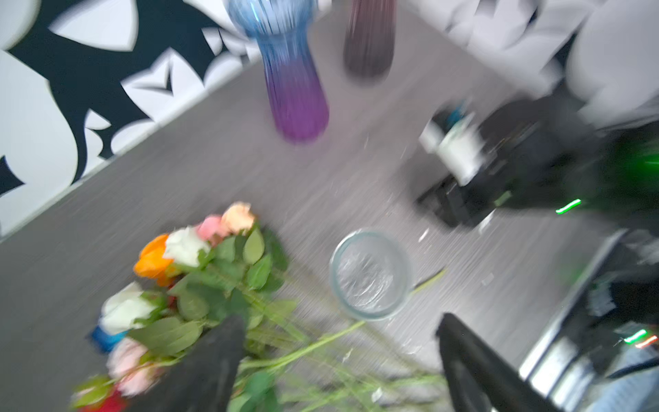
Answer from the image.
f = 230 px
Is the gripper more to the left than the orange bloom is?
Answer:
Nope.
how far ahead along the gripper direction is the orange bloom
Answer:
About 20.0 centimeters.
